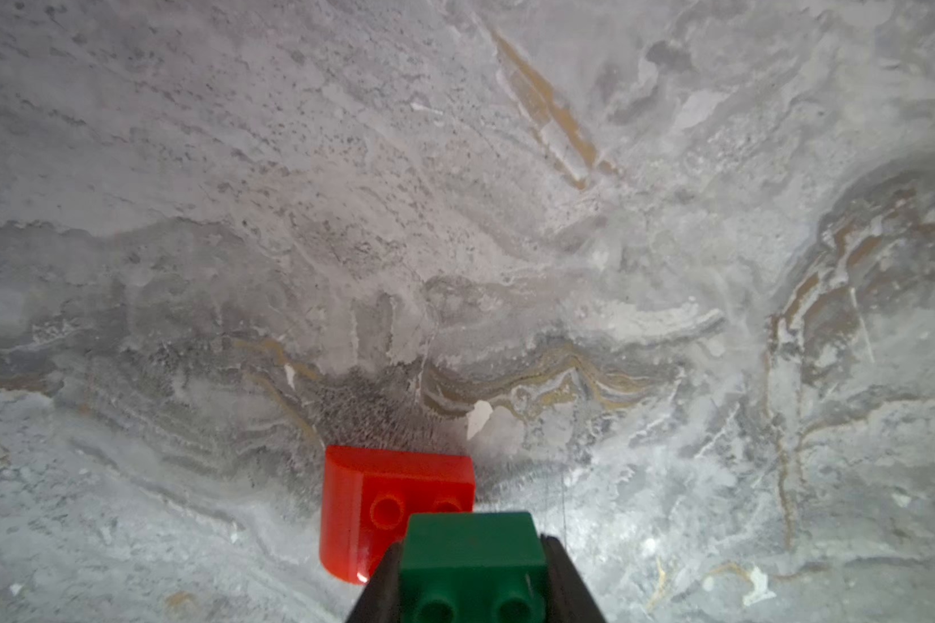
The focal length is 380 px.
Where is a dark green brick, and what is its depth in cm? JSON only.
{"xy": [473, 564], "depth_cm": 7.5}
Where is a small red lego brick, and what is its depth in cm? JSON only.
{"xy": [382, 486], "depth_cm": 10.3}
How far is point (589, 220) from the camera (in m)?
0.121
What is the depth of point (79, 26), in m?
0.108
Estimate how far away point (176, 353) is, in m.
0.117
